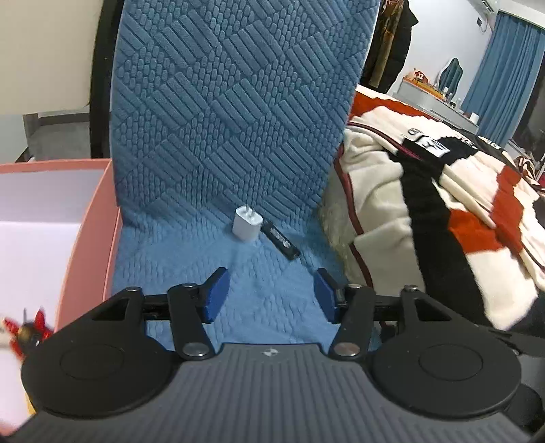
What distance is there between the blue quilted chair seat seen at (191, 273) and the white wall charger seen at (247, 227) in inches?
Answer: 4.5 inches
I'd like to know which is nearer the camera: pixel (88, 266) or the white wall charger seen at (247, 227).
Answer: pixel (88, 266)
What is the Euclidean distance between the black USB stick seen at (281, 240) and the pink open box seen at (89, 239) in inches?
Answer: 11.6 inches
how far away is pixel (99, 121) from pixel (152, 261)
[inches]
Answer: 8.5 inches
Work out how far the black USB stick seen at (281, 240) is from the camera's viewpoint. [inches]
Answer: 16.8 inches
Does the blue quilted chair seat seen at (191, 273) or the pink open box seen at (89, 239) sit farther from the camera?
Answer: the blue quilted chair seat
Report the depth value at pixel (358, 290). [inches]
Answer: 4.0 inches
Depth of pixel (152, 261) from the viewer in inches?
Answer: 13.1 inches
